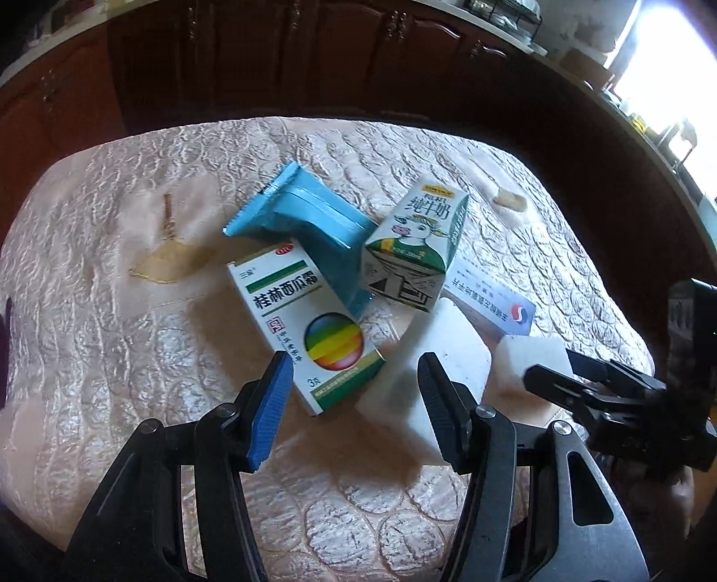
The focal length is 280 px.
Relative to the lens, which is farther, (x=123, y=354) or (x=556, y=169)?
(x=556, y=169)

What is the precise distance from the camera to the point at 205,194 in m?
0.21

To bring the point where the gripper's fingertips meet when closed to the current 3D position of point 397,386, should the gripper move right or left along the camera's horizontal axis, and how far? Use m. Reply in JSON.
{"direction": "right", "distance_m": 0.021}

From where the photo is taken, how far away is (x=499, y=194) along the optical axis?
0.997 feet

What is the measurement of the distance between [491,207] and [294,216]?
24.0 cm

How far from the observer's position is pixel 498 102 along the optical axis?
46.32 inches

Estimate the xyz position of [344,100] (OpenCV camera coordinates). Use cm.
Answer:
(-4.2, -90.0, 106.6)

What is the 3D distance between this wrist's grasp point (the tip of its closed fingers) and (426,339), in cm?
4.0

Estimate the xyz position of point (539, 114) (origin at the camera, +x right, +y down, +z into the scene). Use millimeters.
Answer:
(979, -942, 985)

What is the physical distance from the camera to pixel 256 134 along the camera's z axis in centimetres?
26.4

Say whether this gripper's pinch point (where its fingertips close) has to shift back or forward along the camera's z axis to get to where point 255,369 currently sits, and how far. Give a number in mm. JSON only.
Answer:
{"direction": "forward", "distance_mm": 27}

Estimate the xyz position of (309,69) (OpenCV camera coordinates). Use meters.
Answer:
(-0.185, -0.942, 0.872)

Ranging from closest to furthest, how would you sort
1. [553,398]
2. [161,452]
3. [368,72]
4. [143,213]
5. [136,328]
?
[161,452], [553,398], [136,328], [143,213], [368,72]

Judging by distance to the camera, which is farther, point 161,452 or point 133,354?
point 133,354

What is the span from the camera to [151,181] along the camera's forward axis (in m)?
0.21

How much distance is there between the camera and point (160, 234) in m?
0.19

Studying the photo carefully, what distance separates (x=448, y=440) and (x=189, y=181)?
281 millimetres

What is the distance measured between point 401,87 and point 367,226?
1.29m

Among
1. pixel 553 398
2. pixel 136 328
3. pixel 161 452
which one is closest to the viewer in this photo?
pixel 161 452

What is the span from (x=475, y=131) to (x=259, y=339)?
1.79 meters

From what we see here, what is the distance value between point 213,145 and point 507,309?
1.083ft

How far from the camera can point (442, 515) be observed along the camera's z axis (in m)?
0.10

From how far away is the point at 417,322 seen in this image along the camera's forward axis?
153 millimetres

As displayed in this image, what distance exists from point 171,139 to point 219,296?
0.23m

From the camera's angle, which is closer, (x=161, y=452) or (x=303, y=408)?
(x=161, y=452)

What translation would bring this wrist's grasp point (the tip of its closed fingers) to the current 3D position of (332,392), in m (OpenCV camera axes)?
(-0.011, 0.017, 0.007)

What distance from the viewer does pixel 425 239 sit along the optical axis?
152mm
